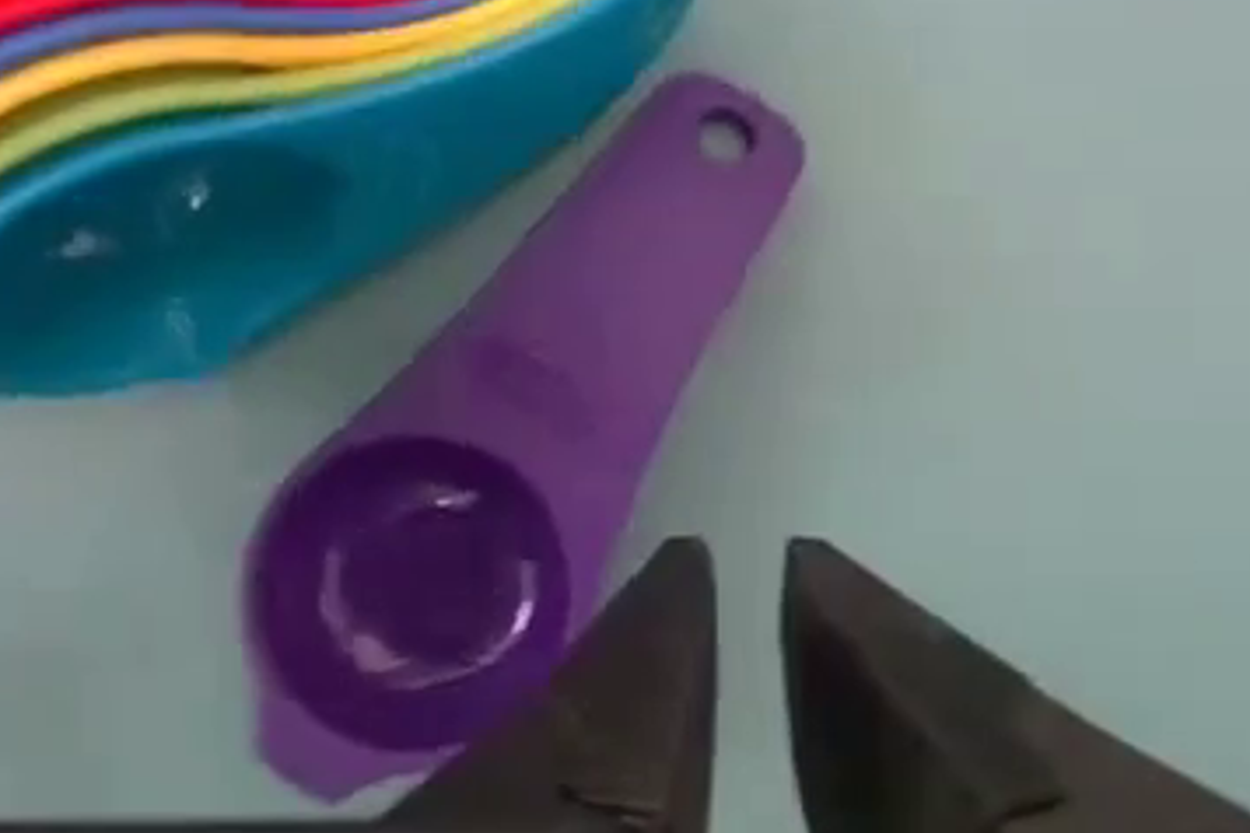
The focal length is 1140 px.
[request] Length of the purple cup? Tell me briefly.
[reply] About 13.6 cm, I think.
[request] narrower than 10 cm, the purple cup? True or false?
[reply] True
